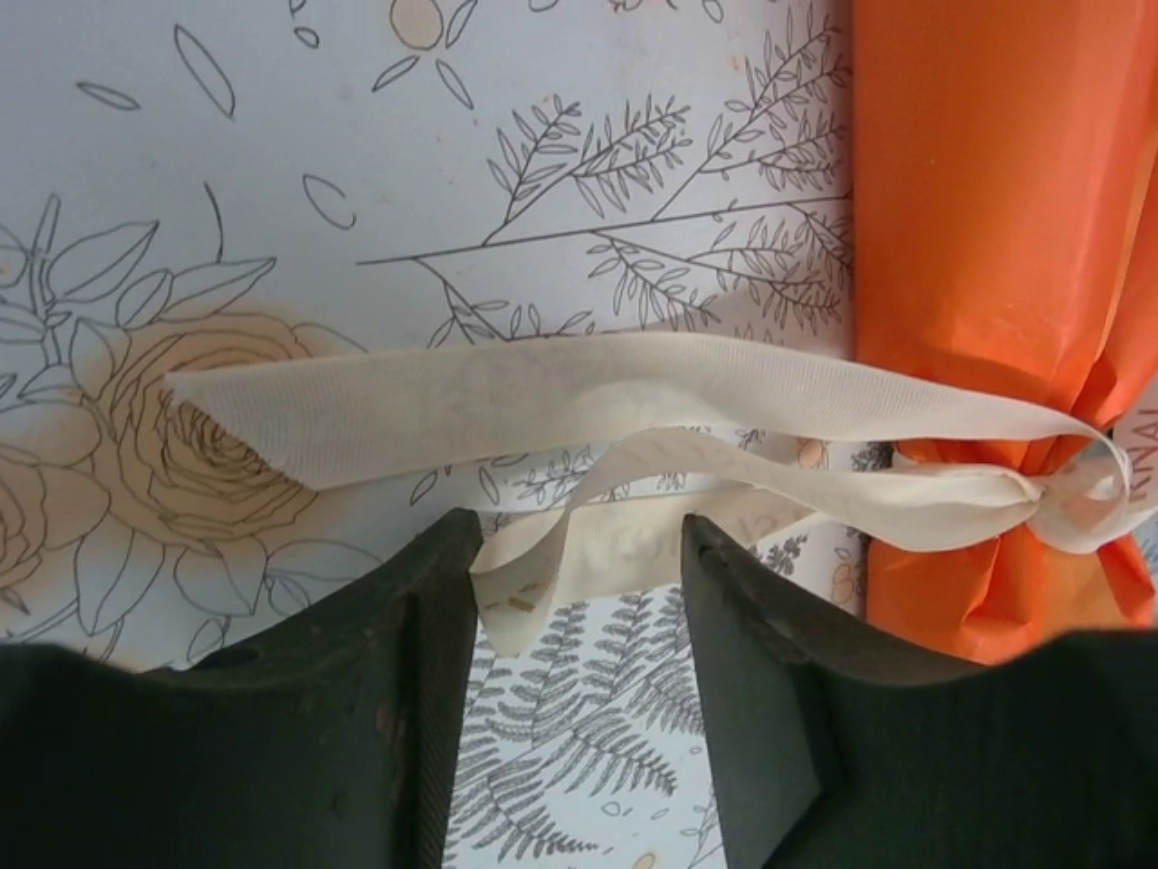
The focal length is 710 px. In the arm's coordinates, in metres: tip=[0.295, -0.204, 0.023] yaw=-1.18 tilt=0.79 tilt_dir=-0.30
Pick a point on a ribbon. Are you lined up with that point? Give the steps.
Ribbon: pixel (545, 388)
Spot straight below the gripper: (544, 503)
Gap right in the image ≈ 0.000 m
Gap up in the image ≈ 0.027 m
Image right, in the arm's axes = (cos(yaw), sin(yaw)) = (cos(-1.18), sin(-1.18)) = (0.381, -0.925)
Image up, in the arm's axes = (-sin(yaw), cos(yaw)) = (0.925, 0.381)
Move = gap right × image right + gap up × image up = 0.000 × (0.381, -0.925) + 0.027 × (0.925, 0.381) = (0.025, 0.010) m
Goal = tip + move = (0.295, -0.204) + (0.025, 0.010) = (0.320, -0.194) m
Distance to move = √(0.025² + 0.010²) = 0.027 m
Lined up (within 0.02 m)? 0.027 ≥ 0.02, so no
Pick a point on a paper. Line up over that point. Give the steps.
Paper: pixel (996, 181)
Spot straight below the gripper: (544, 503)
Gap right in the image ≈ 0.080 m
Gap up in the image ≈ 0.069 m
Image right, in the arm's axes = (cos(yaw), sin(yaw)) = (cos(-1.18), sin(-1.18)) = (0.381, -0.925)
Image up, in the arm's axes = (-sin(yaw), cos(yaw)) = (0.925, 0.381)
Move = gap right × image right + gap up × image up = 0.080 × (0.381, -0.925) + 0.069 × (0.925, 0.381) = (0.094, -0.048) m
Goal = tip + move = (0.295, -0.204) + (0.094, -0.048) = (0.389, -0.252) m
Distance to move = √(0.094² + (-0.048)²) = 0.106 m
Already lined up (within 0.02 m)? 0.106 ≥ 0.02, so no
